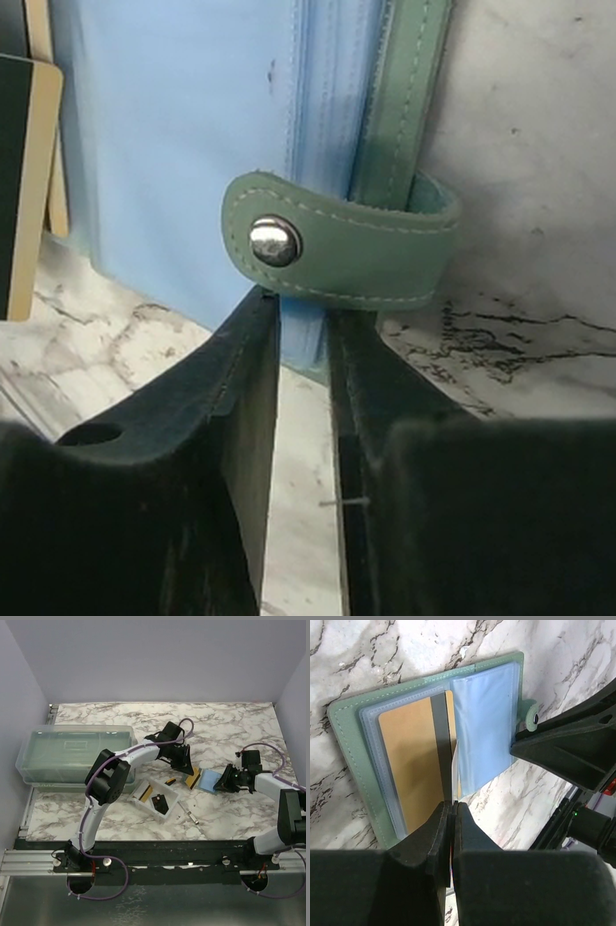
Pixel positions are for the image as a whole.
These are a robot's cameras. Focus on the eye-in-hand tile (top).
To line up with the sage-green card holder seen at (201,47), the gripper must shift left.
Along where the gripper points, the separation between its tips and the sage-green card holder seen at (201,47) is 1.1 inches.
